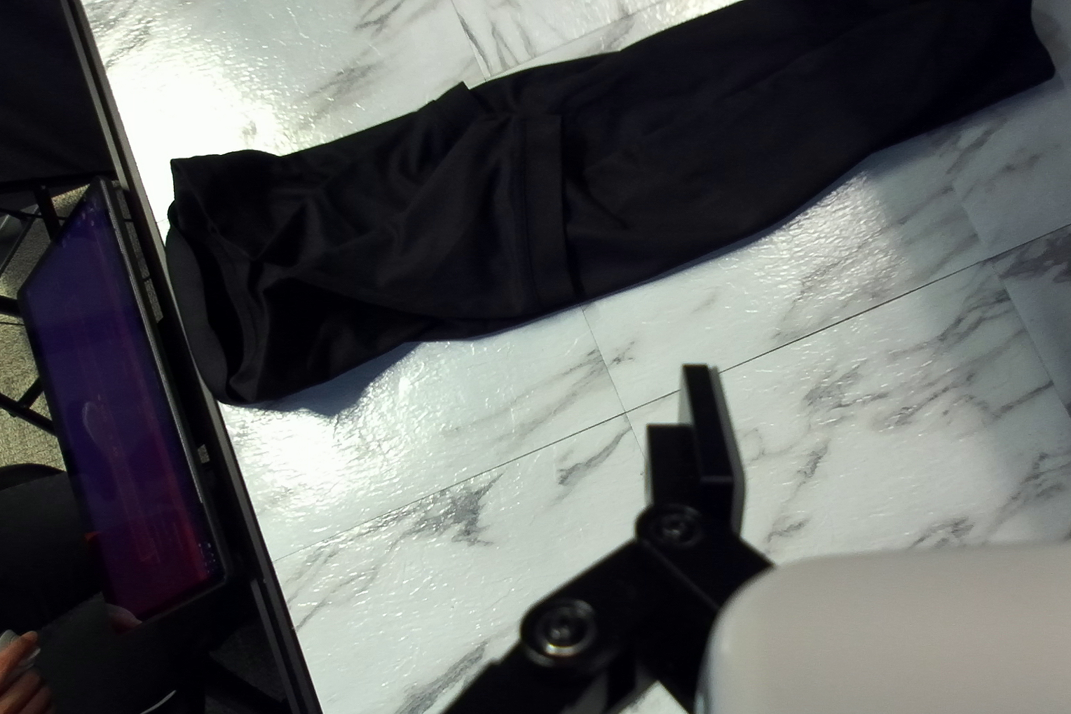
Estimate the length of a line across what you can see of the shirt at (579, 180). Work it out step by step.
Real size ~ 69.4 cm
Opposite edges: (192, 289), (1045, 49)
Size in the image = sqrt((1045 - 192)**2 + (289 - 49)**2) = 886 px
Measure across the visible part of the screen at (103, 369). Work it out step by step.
Real size ~ 35.5 cm
Opposite edges: (63, 227), (170, 608)
Size in the image = sqrt((170 - 63)**2 + (608 - 227)**2) = 396 px
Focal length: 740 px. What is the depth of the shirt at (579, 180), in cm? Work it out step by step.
Depth = focal length * real size / size in the image = 740 * 69.4 / 886 = 58.0 cm
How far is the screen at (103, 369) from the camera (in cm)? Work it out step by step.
Depth = focal length * real size / size in the image = 740 * 35.5 / 396 = 66.3 cm
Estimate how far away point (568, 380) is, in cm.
58.7
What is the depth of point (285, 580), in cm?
58.5
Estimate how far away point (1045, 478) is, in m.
0.548
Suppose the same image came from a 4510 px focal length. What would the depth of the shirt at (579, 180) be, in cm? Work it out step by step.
Depth = focal length * real size / size in the image = 4510 * 69.4 / 886 = 353.3 cm
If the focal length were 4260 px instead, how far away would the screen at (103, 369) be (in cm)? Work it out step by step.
Depth = focal length * real size / size in the image = 4260 * 35.5 / 396 = 381.9 cm
